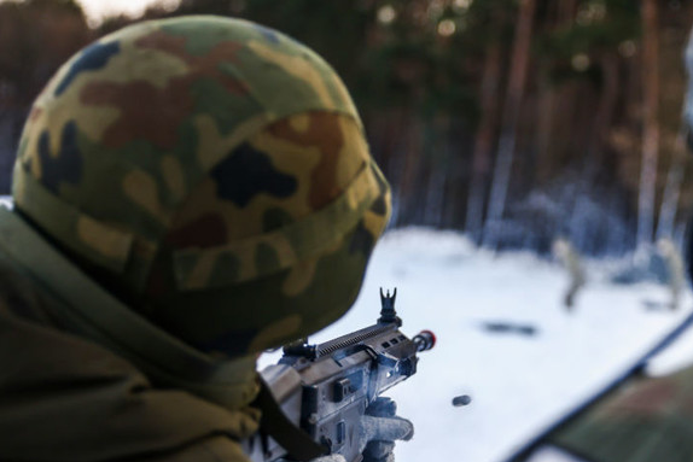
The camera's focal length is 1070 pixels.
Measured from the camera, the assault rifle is 1.178m away.
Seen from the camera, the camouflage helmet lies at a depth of 0.876m.
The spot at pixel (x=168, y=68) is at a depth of 0.889m.
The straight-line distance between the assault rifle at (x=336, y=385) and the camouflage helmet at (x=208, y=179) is 0.368m.
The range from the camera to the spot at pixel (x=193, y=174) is 0.871m.
